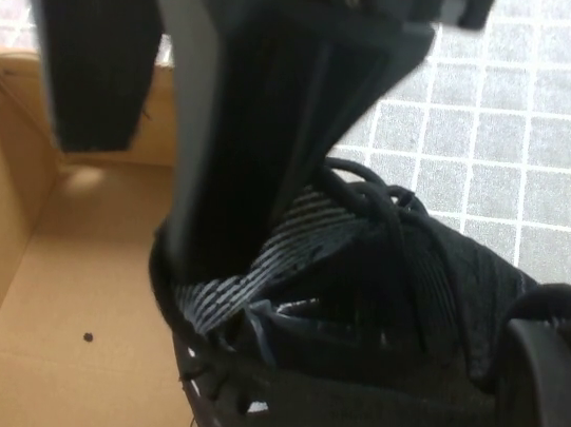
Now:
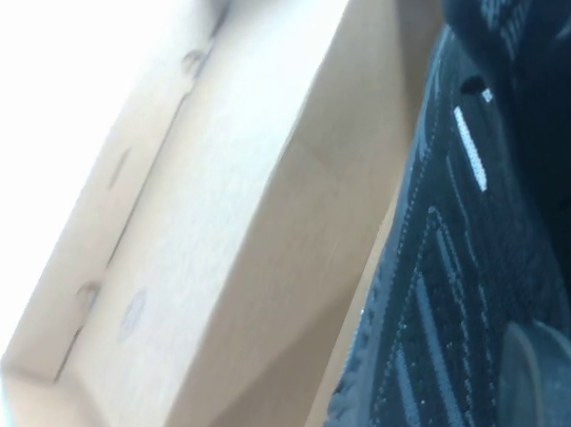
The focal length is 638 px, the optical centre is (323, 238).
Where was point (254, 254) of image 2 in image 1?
out of view
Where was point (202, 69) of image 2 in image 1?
out of view
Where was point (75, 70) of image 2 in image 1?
out of view
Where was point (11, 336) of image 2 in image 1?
out of view
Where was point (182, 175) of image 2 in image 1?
out of view
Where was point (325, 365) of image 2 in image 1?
out of view
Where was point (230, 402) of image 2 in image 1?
out of view
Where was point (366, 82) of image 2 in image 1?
out of view
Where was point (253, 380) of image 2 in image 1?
out of view
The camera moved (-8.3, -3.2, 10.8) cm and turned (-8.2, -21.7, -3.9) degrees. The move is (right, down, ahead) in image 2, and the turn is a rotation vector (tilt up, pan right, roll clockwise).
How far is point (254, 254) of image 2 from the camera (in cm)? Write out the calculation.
In image 1: out of view, so can't triangulate
Estimated depth ≈ 32.2 cm
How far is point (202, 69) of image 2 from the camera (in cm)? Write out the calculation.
In image 1: out of view, so can't triangulate
Estimated depth ≈ 50.8 cm
